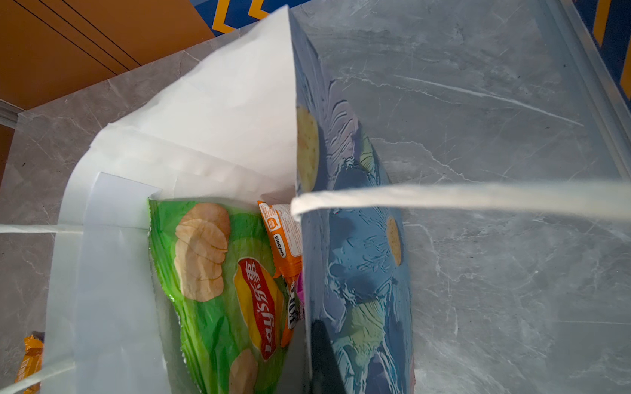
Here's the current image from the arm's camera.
Does the gap between the lens and the surface at column 79, row 109 exceed 0.3 metres? (yes/no)
=> yes
From where this photo was taken, how far away is the surface at column 153, row 65? Report lengths in m. Number only.
=> 0.535
What's the distance from my viewpoint to the surface at column 359, row 92? Report lengths in m. Number only.
=> 0.392
